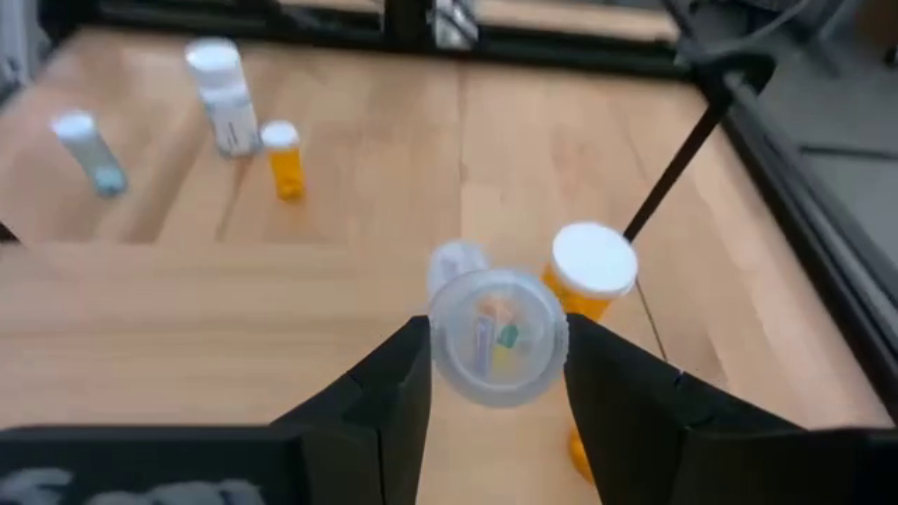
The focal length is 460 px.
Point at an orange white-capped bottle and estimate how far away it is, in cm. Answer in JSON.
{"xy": [278, 132], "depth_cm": 33.7}
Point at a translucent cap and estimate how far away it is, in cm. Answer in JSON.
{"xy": [497, 314], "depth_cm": 10.2}
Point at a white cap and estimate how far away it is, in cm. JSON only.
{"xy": [594, 254], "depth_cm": 23.3}
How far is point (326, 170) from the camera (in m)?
0.41
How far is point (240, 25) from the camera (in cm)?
50.6
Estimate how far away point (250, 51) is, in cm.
50.8
